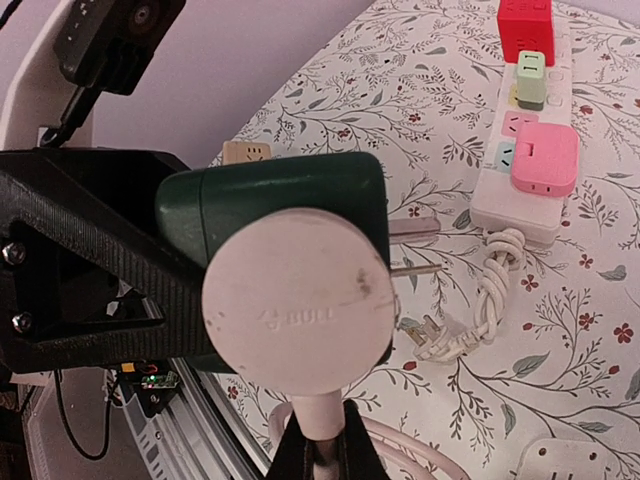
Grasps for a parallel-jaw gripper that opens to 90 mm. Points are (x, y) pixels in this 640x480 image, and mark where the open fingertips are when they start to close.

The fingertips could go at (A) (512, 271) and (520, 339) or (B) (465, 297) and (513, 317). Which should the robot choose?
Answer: B

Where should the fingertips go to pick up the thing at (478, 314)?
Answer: [[464, 296], [471, 365]]

